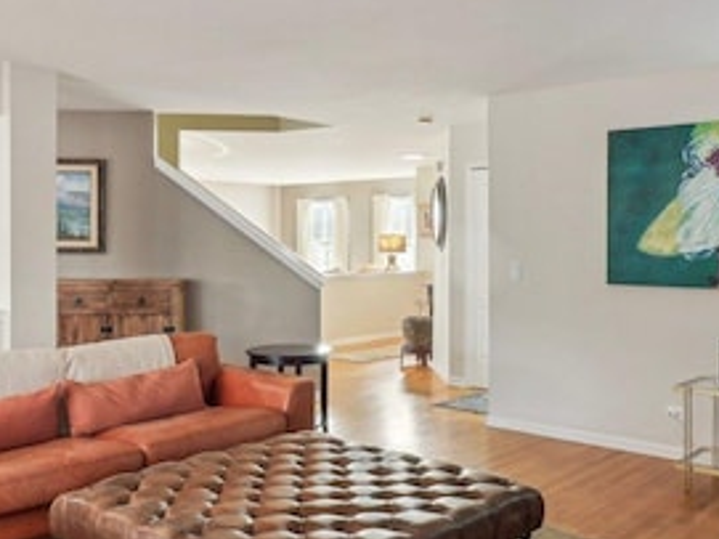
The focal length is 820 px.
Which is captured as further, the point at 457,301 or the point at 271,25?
the point at 457,301

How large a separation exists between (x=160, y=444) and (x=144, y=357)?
0.74 m

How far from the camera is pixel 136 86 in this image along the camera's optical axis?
5.55 meters

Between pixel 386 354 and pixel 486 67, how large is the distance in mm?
5357

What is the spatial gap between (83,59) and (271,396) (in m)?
2.24

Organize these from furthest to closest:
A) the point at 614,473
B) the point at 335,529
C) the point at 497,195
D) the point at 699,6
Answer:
the point at 497,195 > the point at 614,473 > the point at 699,6 > the point at 335,529

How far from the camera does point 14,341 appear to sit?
16.7ft

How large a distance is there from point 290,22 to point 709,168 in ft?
8.42

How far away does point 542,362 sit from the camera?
5562 millimetres

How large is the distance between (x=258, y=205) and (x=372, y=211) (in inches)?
82.8

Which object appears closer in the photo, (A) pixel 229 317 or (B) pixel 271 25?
(B) pixel 271 25

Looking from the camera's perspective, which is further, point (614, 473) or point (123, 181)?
point (123, 181)

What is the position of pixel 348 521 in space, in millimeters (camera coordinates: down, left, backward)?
(814, 32, -2648)

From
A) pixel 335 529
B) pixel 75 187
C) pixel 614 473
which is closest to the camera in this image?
pixel 335 529

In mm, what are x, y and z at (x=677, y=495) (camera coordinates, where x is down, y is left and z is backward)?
(1176, -1665, -4249)

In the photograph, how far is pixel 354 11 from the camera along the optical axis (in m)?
3.68

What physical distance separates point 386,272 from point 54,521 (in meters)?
8.33

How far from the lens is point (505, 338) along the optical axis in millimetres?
5764

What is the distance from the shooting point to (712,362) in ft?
15.7

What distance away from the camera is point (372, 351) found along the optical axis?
9.96m

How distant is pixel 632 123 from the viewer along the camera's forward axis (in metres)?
5.08

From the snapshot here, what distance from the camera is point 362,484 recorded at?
3.01 meters

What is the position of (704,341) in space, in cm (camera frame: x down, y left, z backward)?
(42, -204, -480)
